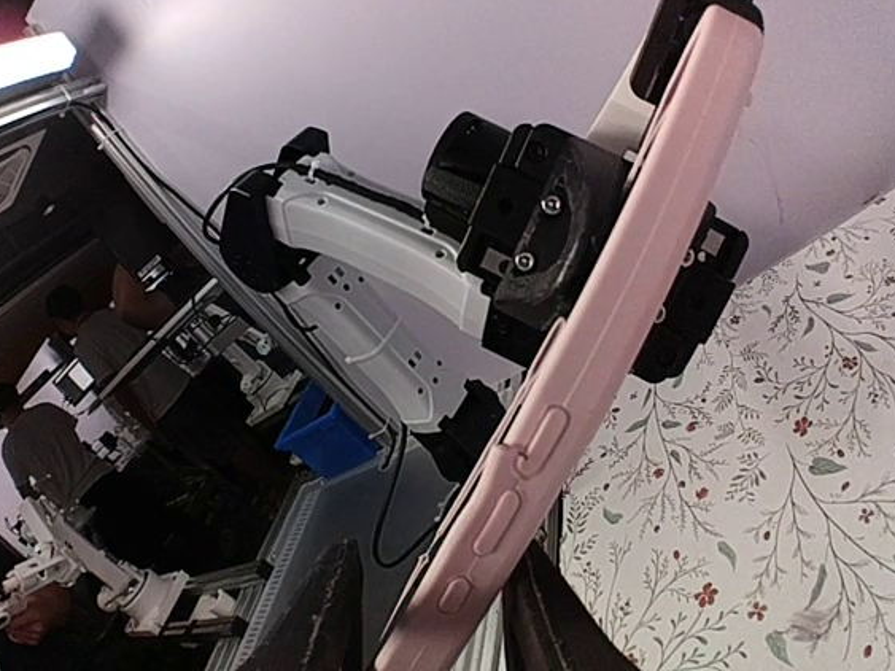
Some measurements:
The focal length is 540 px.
Up-down offset from the TCP line to the pink case at [585, 360], per the wrist camera in mm? Reply in plain English.
Move 43 mm up.

How far does the pink case at [585, 360] sit to either side of the jaws in mm? Reply in plain English.
Best guess: 23 mm to the right.

